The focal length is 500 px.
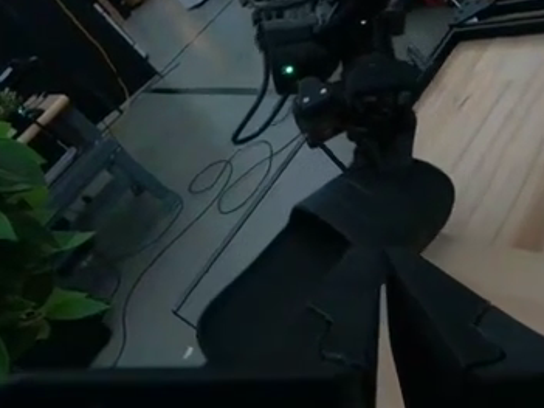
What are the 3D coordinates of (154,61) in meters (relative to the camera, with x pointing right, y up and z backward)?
(-1.170, 1.444, -5.191)

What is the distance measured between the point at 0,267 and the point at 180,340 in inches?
78.15

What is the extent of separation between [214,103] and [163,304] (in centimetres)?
180.9

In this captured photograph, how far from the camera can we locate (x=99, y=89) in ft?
15.268

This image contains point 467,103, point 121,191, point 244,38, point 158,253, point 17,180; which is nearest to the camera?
point 17,180

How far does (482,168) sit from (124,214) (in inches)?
119.28

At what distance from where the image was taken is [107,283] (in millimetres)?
2866

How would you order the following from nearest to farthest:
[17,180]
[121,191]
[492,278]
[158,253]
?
[17,180]
[492,278]
[158,253]
[121,191]

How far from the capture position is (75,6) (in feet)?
14.674

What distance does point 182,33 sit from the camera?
5.519 meters

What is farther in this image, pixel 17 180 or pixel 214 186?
pixel 214 186

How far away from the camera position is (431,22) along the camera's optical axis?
261.3 centimetres

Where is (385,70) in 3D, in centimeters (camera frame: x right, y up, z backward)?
(9.9, 11.7, -42.7)

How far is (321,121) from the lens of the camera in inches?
19.12

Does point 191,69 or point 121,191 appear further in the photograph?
point 191,69

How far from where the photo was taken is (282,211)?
2325mm

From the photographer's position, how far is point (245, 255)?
228.6cm

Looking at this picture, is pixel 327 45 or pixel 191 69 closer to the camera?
pixel 327 45

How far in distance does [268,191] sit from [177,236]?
59.8 cm

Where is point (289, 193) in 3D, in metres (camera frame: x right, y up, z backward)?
(0.088, 0.053, -2.403)

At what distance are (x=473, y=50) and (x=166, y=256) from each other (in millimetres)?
2205

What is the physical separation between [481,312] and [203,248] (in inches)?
98.39

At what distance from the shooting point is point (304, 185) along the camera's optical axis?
92.88 inches
